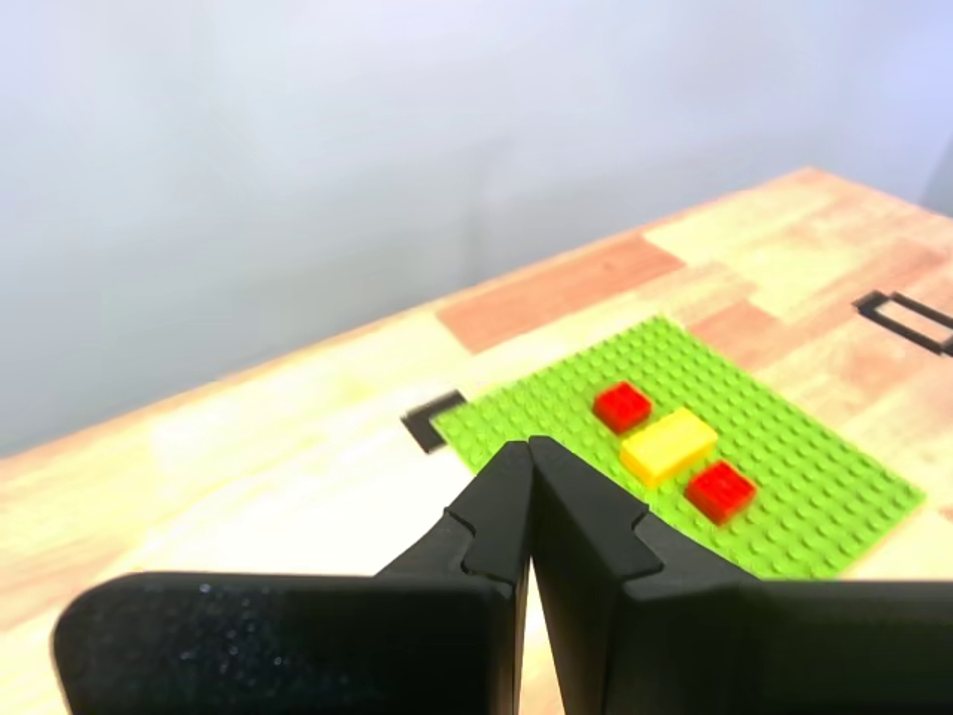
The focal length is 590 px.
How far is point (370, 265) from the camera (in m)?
1.163
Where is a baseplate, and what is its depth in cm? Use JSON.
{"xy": [795, 441], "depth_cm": 44.3}
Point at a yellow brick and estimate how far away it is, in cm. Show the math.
Pixel: (666, 444)
Edges: (628, 468), (709, 424)
Size in the image = √((709 - 628)² + (468 - 424)²) = 92 px
Real size ≈ 6.9 cm
Depth = focal length · real size / size in the image = 590 · 6.9 / 92 = 44.2 cm
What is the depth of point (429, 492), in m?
0.412
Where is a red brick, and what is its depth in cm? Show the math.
Pixel: (621, 402)
Edges: (605, 390), (640, 425)
Size in the image = √((640 - 605)² + (425 - 390)²) = 49 px
Real size ≈ 3.7 cm
Depth = focal length · real size / size in the image = 590 · 3.7 / 49 = 44.6 cm
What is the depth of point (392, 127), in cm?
102.6
